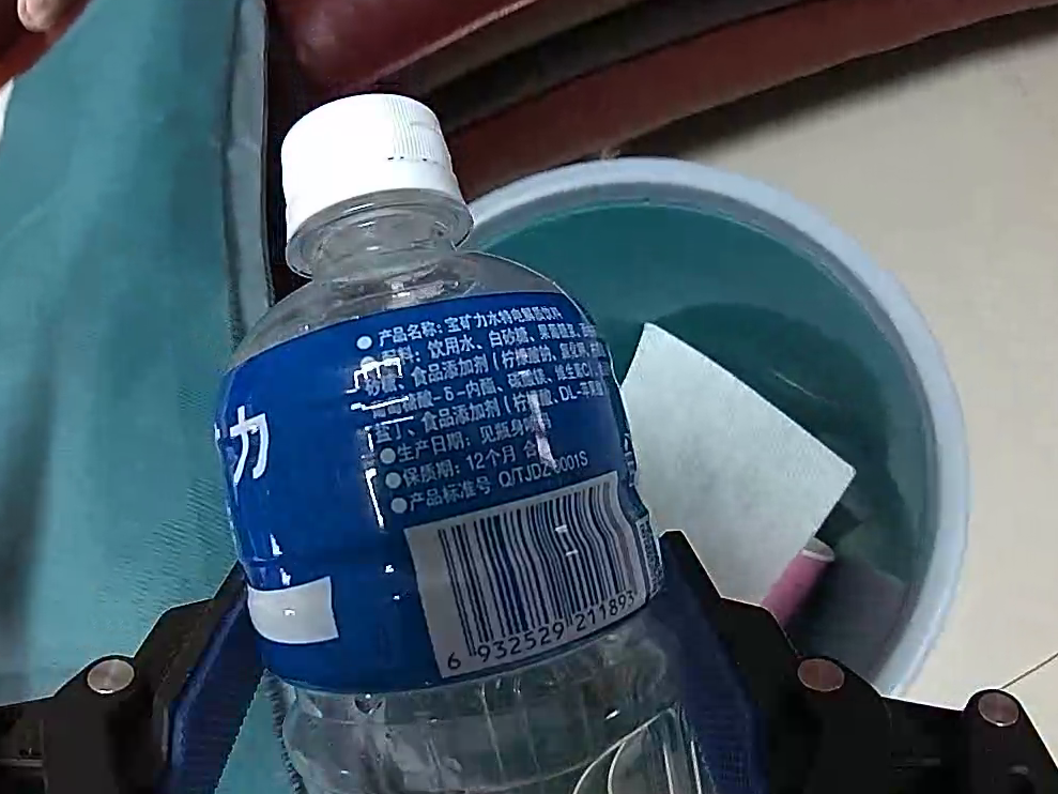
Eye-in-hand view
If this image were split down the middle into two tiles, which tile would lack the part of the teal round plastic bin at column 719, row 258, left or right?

Left.

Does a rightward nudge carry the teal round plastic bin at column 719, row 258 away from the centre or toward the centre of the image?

Away from the centre.

